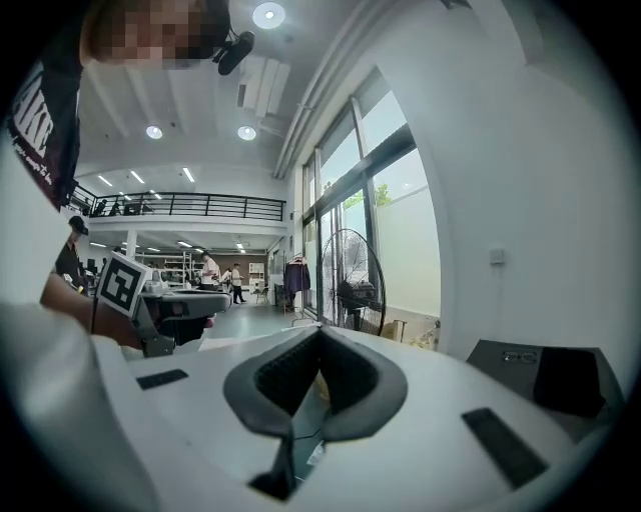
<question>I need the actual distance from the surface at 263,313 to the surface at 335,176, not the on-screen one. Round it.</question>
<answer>Approx. 3.6 meters</answer>
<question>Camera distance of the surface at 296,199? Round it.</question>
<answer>Approx. 4.1 meters</answer>
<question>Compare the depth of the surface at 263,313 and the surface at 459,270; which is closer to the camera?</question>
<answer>The surface at 459,270</answer>
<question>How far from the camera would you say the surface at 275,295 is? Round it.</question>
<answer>Approx. 4.4 meters</answer>
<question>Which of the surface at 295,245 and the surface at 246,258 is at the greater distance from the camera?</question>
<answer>The surface at 246,258</answer>
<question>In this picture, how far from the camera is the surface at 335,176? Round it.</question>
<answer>Approx. 2.7 meters</answer>
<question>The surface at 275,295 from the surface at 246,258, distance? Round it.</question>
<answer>Approx. 2.1 meters</answer>
